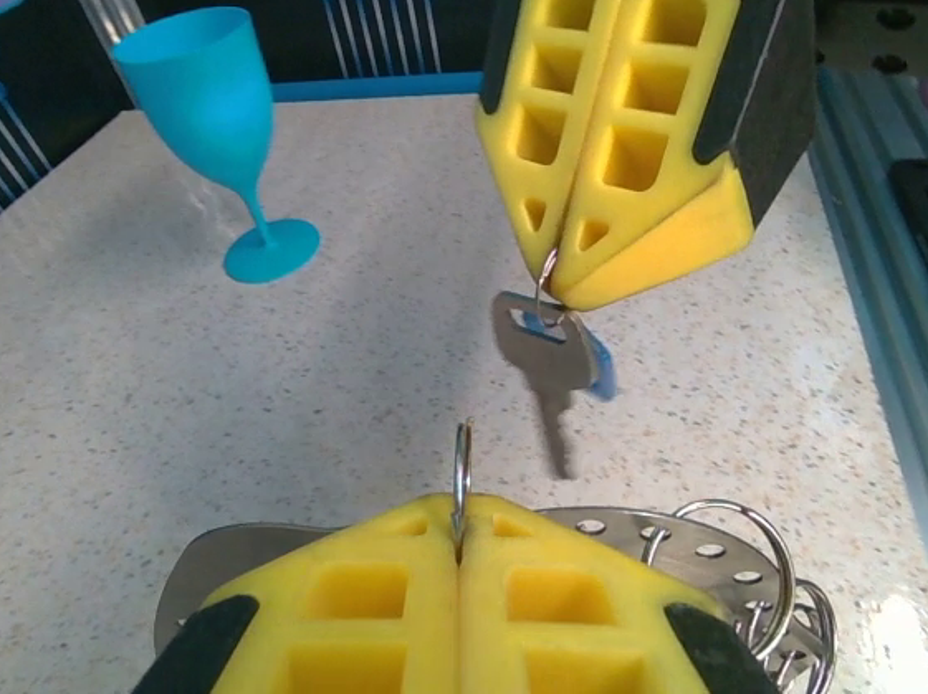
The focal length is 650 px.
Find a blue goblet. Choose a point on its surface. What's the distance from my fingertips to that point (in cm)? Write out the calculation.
Where the fingertips would meet: pixel (460, 532), depth: about 9.3 cm
Blue goblet: pixel (192, 66), depth: about 35.2 cm
Ahead = object depth - fingertip depth = 35.2 - 9.3 = 25.9 cm
Right of the fingertips: about -14.3 cm
Down from the fingertips: about -16.1 cm
Distance = sqrt(ahead^2 + right^2 + down^2) = sqrt(25.9^2 + (-14.3)^2 + (-16.1)^2) = 33.7 cm
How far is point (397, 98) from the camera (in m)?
0.646
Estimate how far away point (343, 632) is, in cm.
6.0
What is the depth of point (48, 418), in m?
0.394
